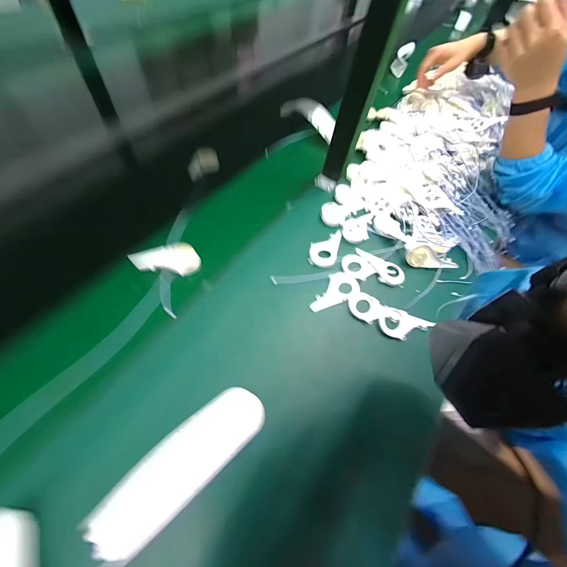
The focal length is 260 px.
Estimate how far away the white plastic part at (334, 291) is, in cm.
43.6
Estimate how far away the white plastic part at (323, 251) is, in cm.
47.8
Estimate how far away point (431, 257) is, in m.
0.46
